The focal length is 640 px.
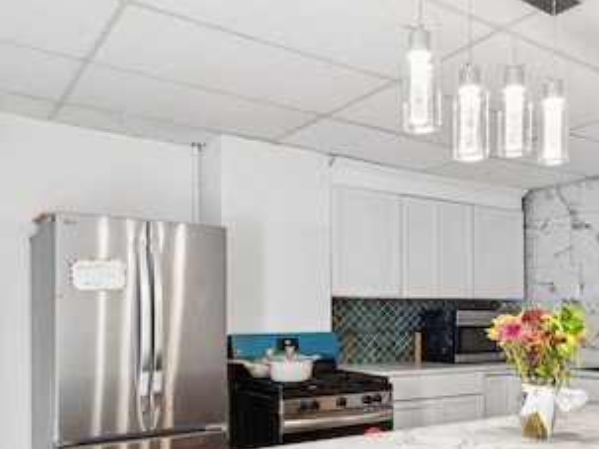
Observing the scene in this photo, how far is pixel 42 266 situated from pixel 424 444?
2185mm

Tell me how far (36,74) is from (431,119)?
80.7 inches

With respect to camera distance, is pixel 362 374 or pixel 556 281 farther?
pixel 556 281

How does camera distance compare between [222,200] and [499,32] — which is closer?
[499,32]

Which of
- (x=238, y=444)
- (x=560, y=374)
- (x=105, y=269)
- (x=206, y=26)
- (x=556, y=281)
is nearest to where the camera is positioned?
(x=560, y=374)

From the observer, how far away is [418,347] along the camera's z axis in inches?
199

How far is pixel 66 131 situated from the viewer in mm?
3847

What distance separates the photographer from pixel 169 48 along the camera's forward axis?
2762 mm

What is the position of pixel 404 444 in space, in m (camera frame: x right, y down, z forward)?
(0.36, 0.74, 2.09)

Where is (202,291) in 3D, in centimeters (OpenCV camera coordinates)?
(-51, 36, 340)

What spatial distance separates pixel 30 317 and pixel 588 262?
13.4 feet

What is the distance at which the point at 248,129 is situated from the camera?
12.7 feet

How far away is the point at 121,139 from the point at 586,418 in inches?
118

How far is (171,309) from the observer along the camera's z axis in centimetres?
330

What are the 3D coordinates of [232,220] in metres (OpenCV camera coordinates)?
(-0.41, -0.01, 3.99)

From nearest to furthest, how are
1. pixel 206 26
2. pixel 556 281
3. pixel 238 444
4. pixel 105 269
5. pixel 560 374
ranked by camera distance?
pixel 560 374 → pixel 206 26 → pixel 105 269 → pixel 238 444 → pixel 556 281

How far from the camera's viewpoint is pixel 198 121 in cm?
374

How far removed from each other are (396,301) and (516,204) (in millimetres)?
1390

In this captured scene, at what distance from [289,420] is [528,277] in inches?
119

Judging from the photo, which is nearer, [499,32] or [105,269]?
[499,32]

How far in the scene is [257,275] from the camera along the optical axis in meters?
4.05

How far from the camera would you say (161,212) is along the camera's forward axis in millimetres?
4079

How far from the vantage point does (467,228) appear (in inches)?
201
